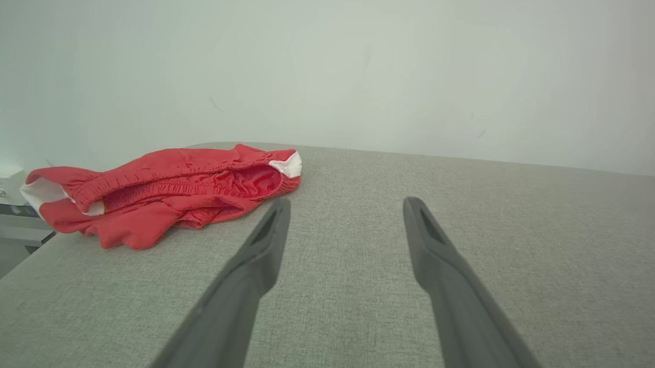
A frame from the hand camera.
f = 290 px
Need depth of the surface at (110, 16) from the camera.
557 mm, roughly.
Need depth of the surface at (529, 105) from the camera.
558 mm, roughly.
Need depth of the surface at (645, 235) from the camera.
276 mm, roughly.
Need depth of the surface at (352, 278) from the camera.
226 mm, roughly.
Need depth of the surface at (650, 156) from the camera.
574 mm, roughly.
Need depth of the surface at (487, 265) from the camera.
236 mm, roughly.
